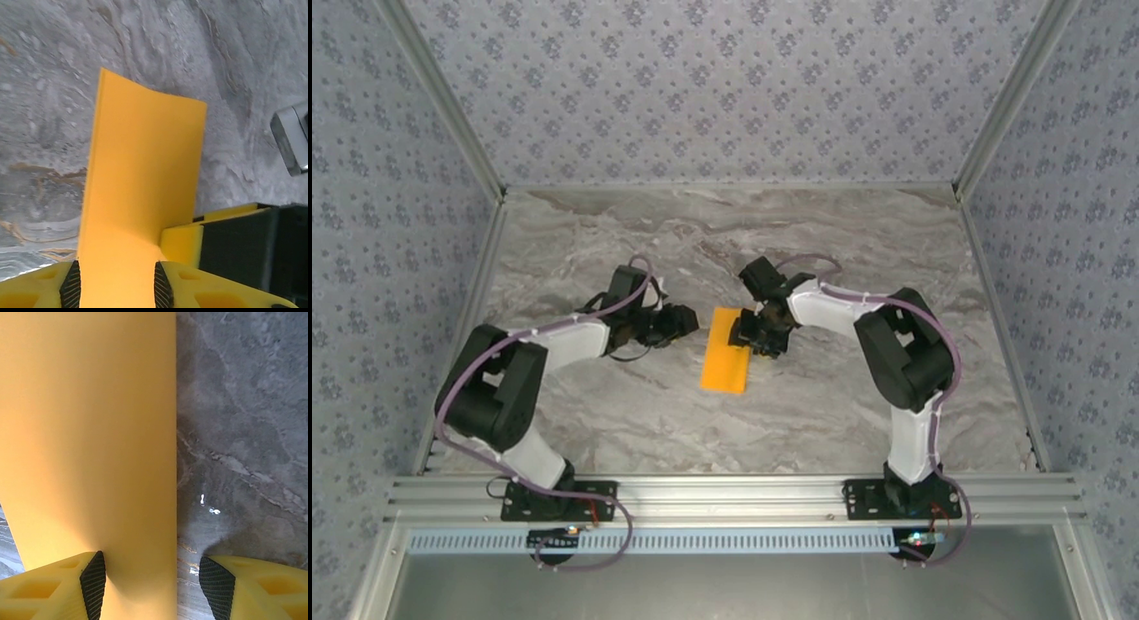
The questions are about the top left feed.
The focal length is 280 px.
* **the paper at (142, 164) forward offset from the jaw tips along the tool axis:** 0.09 metres
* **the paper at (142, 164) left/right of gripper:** right
